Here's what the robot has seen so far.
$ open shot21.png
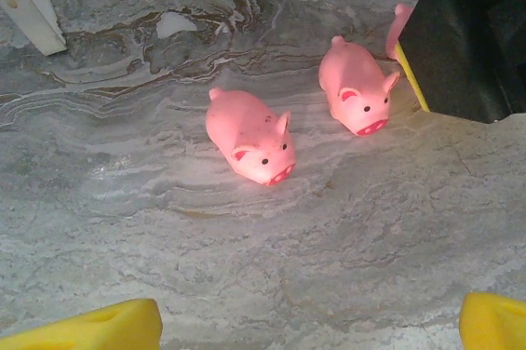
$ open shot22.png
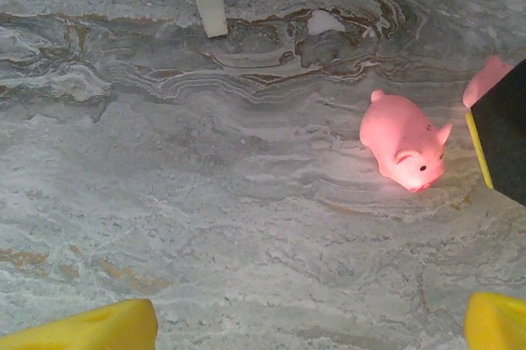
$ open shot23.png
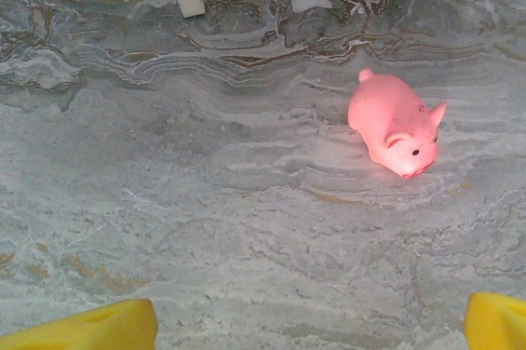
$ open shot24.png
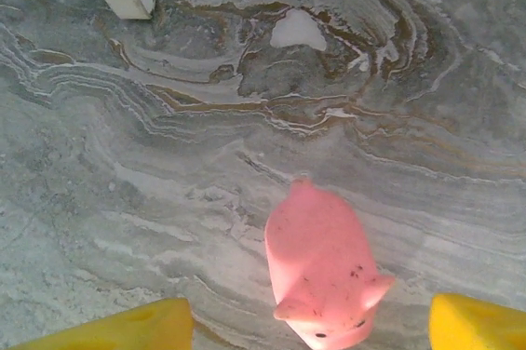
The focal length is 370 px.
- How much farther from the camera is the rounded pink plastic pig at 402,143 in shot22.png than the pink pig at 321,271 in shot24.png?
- 2.5 inches
